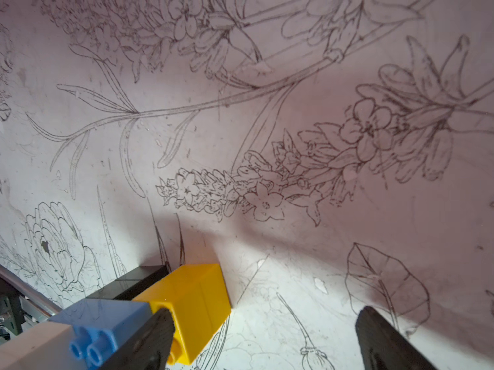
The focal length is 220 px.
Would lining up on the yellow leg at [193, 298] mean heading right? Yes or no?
no

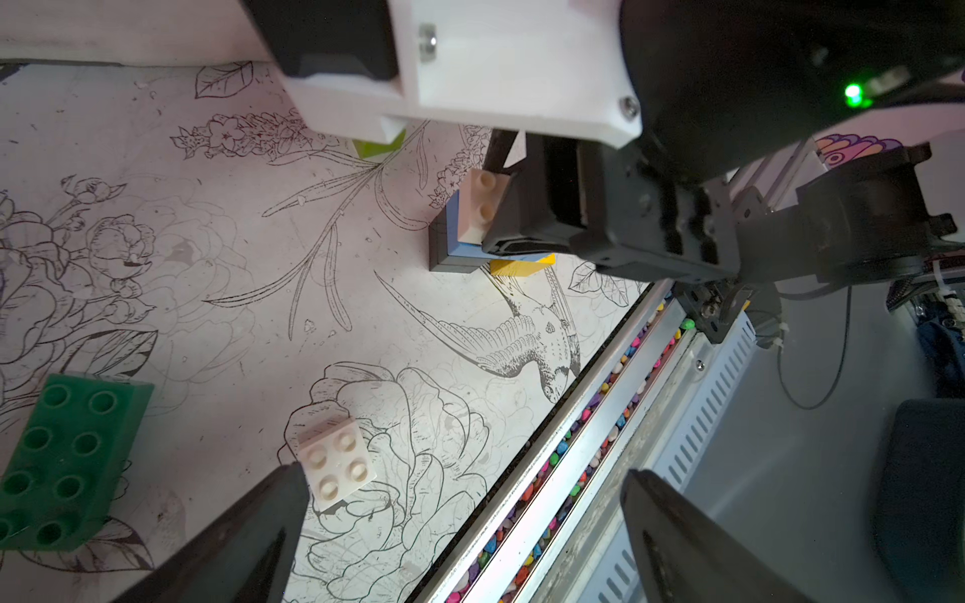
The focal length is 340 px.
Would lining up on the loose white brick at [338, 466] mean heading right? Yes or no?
no

